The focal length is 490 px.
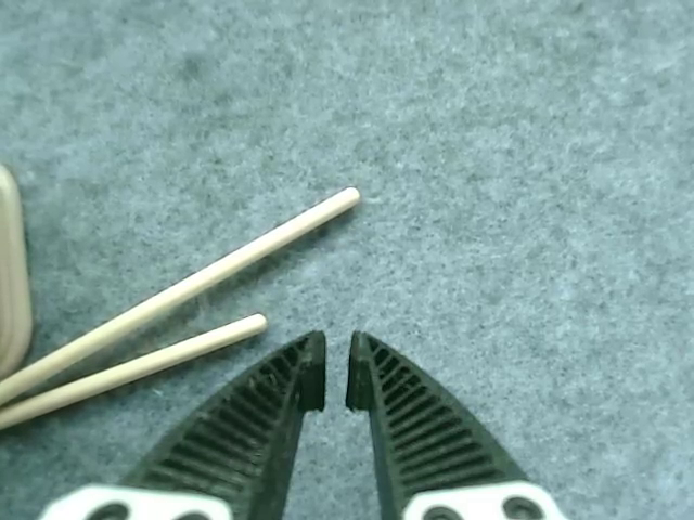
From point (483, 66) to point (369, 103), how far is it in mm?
58

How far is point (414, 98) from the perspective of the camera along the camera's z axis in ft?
0.766

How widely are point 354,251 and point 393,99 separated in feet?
0.247

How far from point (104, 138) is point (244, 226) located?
0.251 feet

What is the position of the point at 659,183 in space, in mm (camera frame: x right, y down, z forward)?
(149, -33, 232)

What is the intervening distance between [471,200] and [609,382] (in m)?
0.100

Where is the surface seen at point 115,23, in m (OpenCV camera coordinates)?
(-0.107, -0.109, 0.233)

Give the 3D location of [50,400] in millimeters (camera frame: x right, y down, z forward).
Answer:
(-115, 57, 194)

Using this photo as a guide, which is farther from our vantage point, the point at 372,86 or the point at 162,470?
the point at 372,86

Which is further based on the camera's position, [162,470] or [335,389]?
[335,389]

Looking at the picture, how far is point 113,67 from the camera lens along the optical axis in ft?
0.756

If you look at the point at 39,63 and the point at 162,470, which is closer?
the point at 162,470

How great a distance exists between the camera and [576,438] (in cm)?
21.3

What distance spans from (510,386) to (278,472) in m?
0.147

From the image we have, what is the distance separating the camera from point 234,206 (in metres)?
0.223

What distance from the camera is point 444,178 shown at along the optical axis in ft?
0.751

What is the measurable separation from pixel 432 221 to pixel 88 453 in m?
0.178

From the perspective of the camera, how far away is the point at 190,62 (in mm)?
232

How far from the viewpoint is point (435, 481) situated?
0.272ft

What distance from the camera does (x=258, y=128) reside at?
0.228 metres

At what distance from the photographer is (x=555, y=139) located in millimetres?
233
